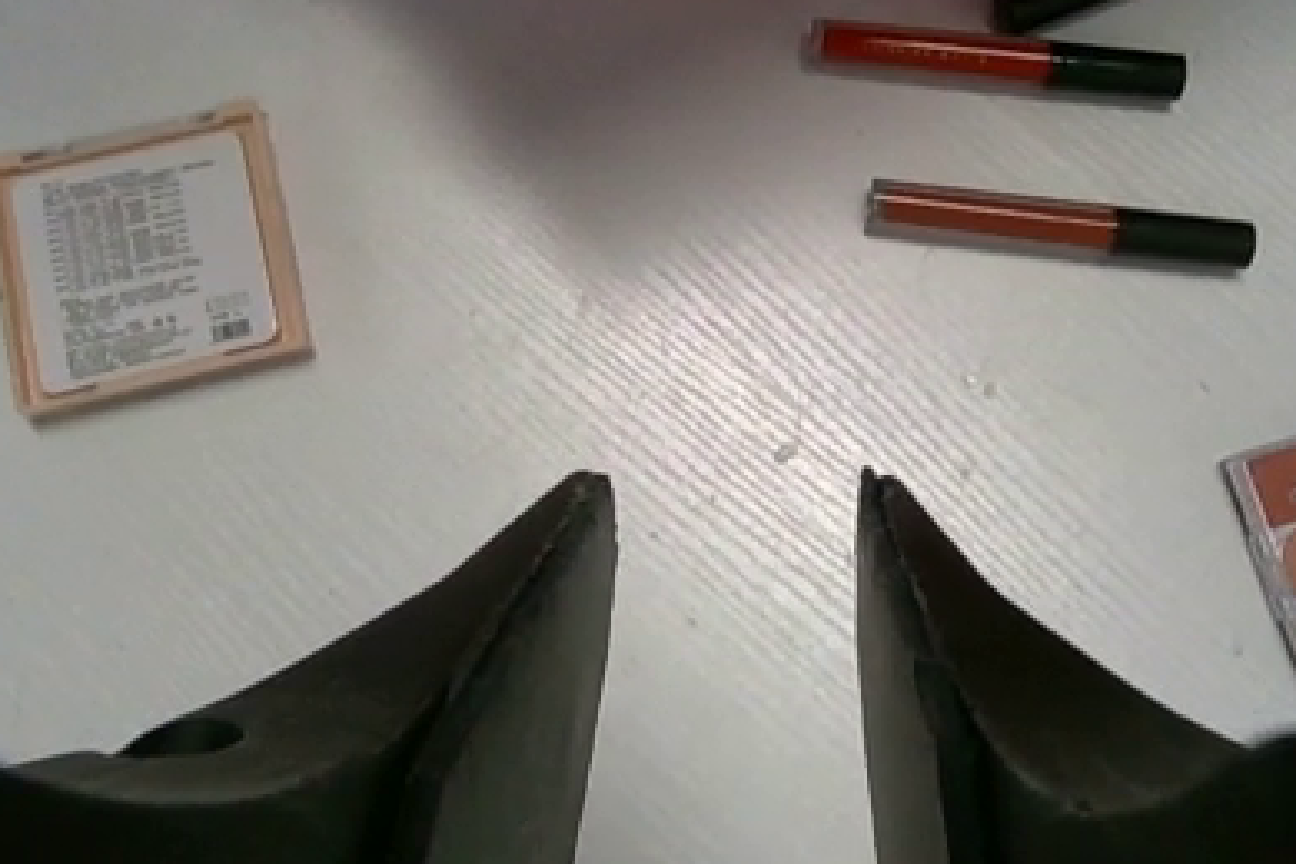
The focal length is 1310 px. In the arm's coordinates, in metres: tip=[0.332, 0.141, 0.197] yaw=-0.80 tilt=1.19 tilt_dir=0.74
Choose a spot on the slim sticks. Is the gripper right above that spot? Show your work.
Slim sticks: pixel (995, 58)
Spot straight below the gripper: (707, 644)
Gap right in the picture ≈ 0.075 m
Gap up in the picture ≈ 0.157 m
Picture right, in the arm's axes = (cos(yaw), sin(yaw)) = (cos(-0.80), sin(-0.80)) = (0.697, -0.717)
Picture up, in the arm's axes = (-sin(yaw), cos(yaw)) = (0.717, 0.697)
Move = gap right × picture right + gap up × picture up = 0.075 × (0.697, -0.717) + 0.157 × (0.717, 0.697) = (0.165, 0.056) m
Goal = tip + move = (0.332, 0.141) + (0.165, 0.056) = (0.497, 0.197) m
Distance to move = √(0.165² + 0.056²) = 0.174 m
Lined up (within 0.02 m)? 0.174 ≥ 0.02, so no
